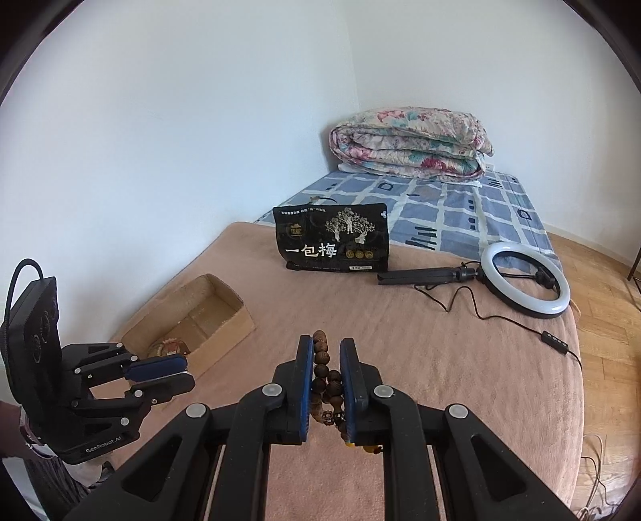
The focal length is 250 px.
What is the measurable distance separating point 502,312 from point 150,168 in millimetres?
859

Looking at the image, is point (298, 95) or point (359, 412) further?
point (298, 95)

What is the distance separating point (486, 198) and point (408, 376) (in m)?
0.839

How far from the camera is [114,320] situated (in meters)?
0.469

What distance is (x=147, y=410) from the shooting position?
126 millimetres

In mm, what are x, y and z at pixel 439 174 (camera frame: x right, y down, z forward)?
(517, -459, 933)

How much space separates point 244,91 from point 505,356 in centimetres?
99.1

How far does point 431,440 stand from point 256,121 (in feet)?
3.040

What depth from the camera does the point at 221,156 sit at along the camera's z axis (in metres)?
0.651

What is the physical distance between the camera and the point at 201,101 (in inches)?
20.19

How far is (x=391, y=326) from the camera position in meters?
0.405

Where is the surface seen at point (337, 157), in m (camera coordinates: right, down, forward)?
(0.078, -0.647, 1.215)

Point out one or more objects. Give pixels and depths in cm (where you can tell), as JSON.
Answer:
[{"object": "cardboard box", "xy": [208, 317], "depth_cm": 46.5}, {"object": "bunched wooden beads", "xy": [323, 361]}]

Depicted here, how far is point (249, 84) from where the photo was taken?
0.623 metres

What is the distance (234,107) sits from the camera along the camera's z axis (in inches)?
24.30

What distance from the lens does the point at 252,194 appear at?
81.4 centimetres

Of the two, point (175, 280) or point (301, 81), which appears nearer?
point (175, 280)

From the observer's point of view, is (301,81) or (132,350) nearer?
(132,350)
